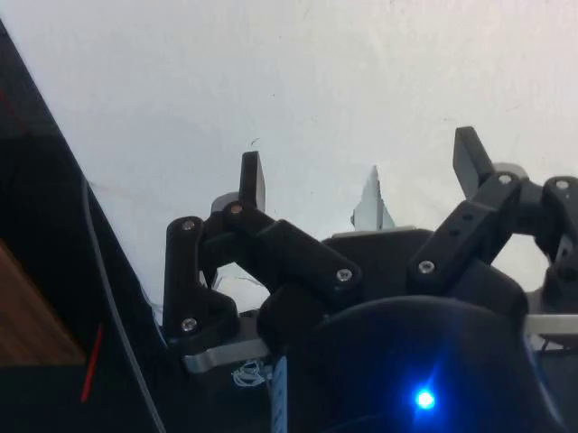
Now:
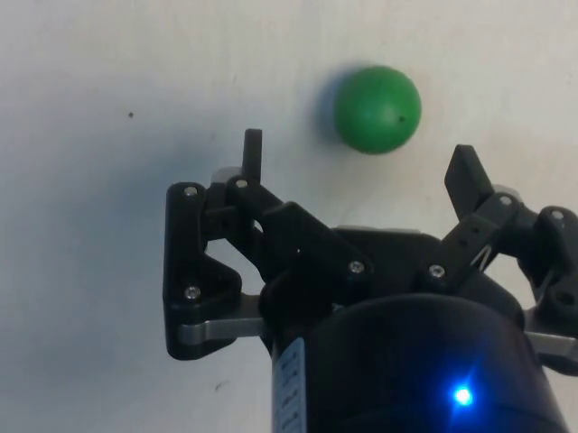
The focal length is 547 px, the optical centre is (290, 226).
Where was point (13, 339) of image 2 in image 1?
[130, 110]
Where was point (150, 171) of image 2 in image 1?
out of view
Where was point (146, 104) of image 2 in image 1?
out of view
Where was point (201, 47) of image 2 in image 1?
out of view
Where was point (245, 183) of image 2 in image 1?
moved
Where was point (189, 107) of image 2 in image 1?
out of view
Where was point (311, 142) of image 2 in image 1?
out of view
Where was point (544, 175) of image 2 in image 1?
out of view
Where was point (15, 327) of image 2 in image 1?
[130, 102]
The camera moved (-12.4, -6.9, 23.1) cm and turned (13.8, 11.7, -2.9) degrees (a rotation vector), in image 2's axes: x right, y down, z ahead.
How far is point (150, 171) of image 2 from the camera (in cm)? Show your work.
Same point in image 1: out of view, so can't triangulate
Depth: about 30.2 cm
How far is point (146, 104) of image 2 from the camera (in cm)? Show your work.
Same point in image 1: out of view, so can't triangulate
Depth: about 27.9 cm
